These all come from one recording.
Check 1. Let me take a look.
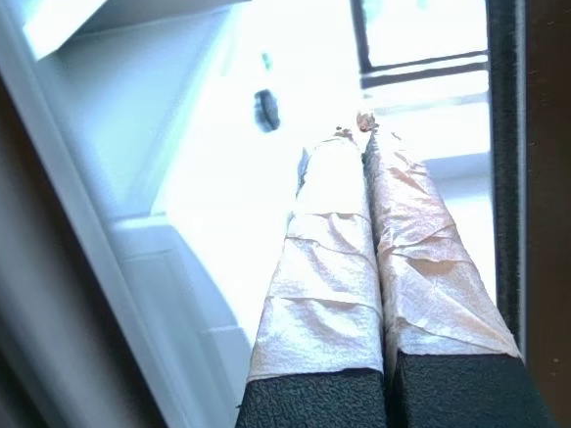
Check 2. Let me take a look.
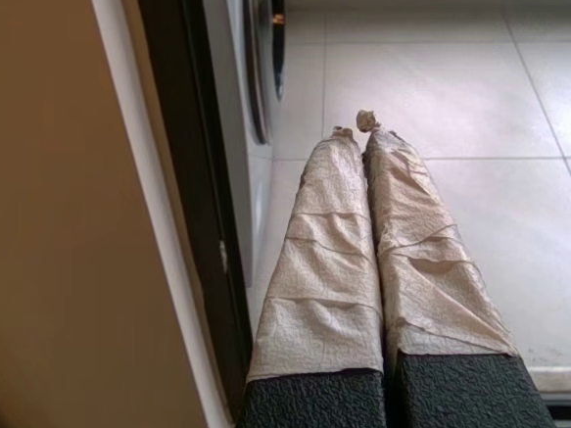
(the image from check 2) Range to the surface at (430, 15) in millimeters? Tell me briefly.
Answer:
I'd estimate 2288 mm.
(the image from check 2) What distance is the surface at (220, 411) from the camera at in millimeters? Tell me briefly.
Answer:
Roughly 962 mm.
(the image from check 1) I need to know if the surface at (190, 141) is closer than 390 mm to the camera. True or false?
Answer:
False.
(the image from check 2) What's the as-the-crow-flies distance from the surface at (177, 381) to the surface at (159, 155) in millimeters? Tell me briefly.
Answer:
Just about 313 mm.
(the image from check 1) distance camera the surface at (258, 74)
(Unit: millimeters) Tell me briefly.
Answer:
Roughly 880 mm.
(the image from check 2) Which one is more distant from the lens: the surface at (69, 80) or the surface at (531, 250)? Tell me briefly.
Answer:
It's the surface at (531, 250).
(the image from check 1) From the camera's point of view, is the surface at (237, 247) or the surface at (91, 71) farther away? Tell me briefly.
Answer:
The surface at (91, 71) lies farther out.
